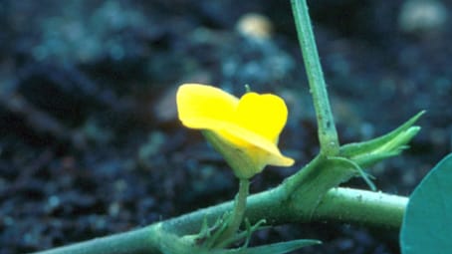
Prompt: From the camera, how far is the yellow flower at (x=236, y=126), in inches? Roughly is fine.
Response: 4

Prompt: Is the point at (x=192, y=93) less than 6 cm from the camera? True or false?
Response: false

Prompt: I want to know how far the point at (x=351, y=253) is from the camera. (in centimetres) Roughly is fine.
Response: 15

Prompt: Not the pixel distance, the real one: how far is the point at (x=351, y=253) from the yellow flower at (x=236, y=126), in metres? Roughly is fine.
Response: 0.05

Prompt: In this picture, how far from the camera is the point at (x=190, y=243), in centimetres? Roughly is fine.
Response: 11

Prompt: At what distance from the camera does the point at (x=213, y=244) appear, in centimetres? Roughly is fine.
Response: 11

